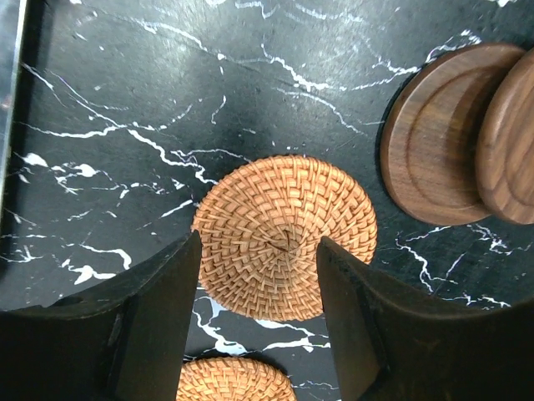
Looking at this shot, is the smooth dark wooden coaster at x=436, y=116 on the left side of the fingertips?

nope

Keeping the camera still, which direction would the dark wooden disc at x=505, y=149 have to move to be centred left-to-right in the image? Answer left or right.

left

